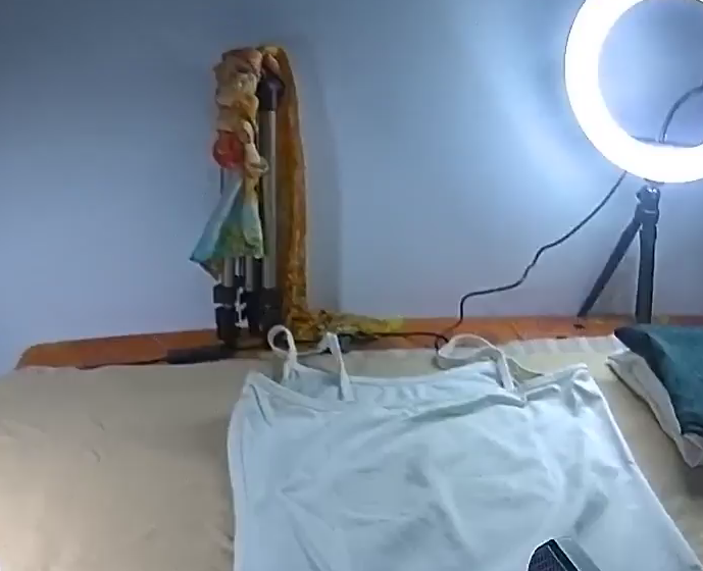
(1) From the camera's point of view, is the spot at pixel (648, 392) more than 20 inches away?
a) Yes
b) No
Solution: a
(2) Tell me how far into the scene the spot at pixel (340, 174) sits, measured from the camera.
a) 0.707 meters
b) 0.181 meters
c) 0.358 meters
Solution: a
